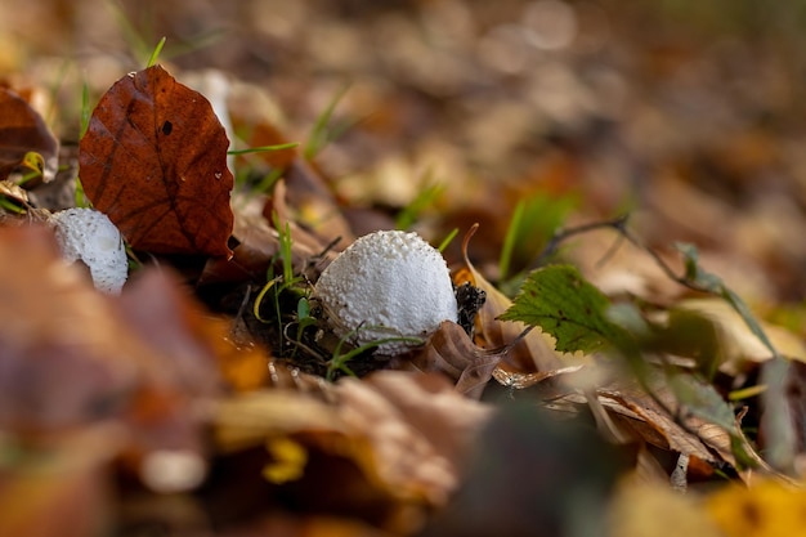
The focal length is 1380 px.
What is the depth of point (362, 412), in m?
0.318
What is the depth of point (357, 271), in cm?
39.1
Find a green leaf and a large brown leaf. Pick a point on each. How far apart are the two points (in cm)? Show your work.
Green leaf: at (567, 310), depth ≈ 39.8 cm
Large brown leaf: at (160, 165), depth ≈ 39.9 cm
Difference across the image ≈ 12.5 cm
Depth difference = 39.9 − 39.8 = 0.1 cm
Distance = √(difference across the image² + depth difference²) = √(12.5² + 0.1²) = 12.5 cm
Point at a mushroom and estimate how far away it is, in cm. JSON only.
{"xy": [388, 291], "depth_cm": 38.9}
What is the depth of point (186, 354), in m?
0.305
